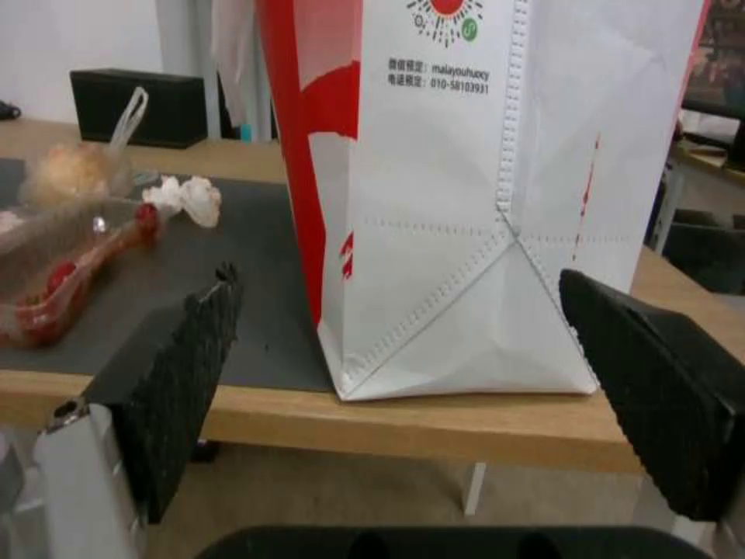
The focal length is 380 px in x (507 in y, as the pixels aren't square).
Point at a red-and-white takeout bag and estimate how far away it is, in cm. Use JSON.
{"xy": [466, 195], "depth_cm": 22.9}
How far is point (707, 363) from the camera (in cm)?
7.8
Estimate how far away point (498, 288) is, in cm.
24.4
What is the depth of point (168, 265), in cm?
39.3
